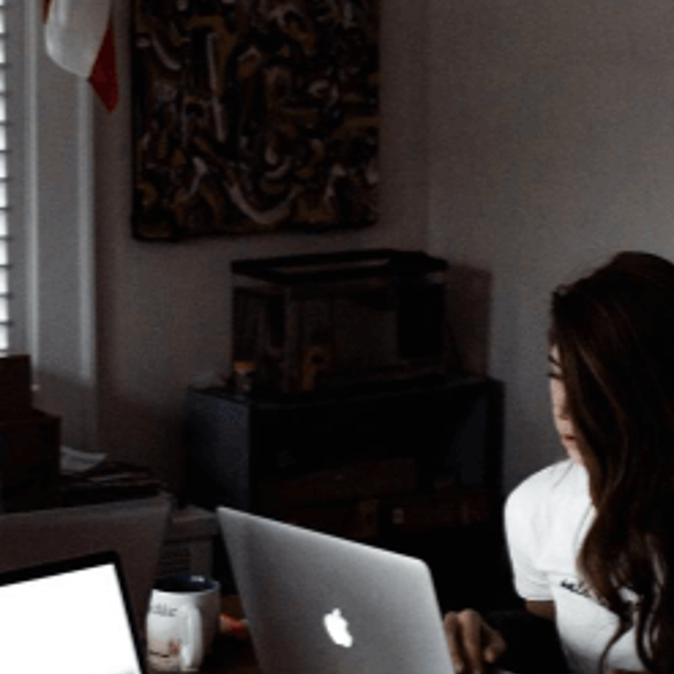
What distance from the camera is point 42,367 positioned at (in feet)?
14.8

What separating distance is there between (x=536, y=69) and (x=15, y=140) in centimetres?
111

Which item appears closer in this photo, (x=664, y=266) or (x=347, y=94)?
(x=664, y=266)

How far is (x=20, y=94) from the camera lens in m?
4.42

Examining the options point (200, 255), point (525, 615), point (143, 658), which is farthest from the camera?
point (200, 255)

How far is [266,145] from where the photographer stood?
4681 mm

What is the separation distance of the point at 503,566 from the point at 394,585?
2467mm

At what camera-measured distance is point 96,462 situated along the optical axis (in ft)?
14.1

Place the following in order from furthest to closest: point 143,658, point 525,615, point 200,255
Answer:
1. point 200,255
2. point 525,615
3. point 143,658

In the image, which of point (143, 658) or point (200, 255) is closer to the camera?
point (143, 658)

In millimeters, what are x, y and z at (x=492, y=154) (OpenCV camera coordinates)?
(335, -395, 4825)

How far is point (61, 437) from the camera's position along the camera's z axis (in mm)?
4462

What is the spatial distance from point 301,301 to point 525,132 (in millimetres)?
626

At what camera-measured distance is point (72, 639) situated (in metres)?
2.31

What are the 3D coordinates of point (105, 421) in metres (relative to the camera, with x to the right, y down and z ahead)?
(-0.48, 0.18, 4.59)

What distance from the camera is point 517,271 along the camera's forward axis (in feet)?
15.7

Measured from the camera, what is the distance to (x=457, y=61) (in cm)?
488

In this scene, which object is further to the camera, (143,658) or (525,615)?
(525,615)

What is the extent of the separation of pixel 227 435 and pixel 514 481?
725 mm

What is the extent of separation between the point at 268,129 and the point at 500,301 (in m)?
0.64

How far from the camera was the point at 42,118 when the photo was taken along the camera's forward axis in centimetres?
443

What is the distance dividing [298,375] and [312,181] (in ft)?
1.54

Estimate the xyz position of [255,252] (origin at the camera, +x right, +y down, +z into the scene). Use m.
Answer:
(-0.18, -0.18, 4.73)
